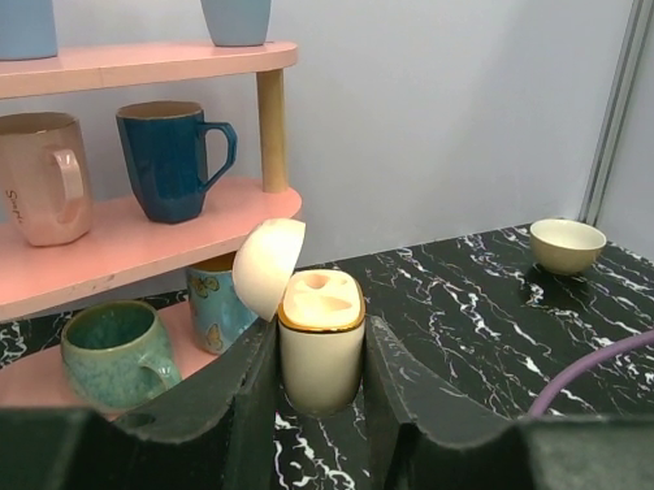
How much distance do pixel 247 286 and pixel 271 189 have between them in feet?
1.623

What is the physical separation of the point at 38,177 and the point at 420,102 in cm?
57.0

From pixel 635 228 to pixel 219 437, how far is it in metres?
1.083

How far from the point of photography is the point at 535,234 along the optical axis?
0.818 meters

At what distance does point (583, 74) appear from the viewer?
905 mm

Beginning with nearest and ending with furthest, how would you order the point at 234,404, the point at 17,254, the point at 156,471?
the point at 156,471
the point at 234,404
the point at 17,254

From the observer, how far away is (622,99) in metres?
0.931

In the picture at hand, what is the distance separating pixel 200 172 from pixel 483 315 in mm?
442

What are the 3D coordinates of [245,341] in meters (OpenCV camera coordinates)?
(-0.019, 0.022, 0.115)

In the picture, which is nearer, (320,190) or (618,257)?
(320,190)

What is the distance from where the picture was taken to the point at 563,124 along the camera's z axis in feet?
3.079

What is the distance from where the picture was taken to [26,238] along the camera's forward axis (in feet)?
1.533

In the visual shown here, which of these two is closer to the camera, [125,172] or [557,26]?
[125,172]

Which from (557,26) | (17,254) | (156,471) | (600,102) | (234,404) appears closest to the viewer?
(156,471)

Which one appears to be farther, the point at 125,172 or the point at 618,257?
the point at 618,257

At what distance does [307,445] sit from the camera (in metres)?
0.509

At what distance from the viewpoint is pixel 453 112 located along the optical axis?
0.836 meters

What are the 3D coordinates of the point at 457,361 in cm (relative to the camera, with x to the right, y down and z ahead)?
(16.2, 14.6, 62.8)

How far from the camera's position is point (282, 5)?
2.185ft

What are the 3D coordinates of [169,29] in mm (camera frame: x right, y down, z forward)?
(-192, -263, 622)

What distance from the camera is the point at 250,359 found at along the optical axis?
0.102 meters

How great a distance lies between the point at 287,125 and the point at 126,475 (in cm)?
72.5

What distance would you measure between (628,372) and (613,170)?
52.1 cm
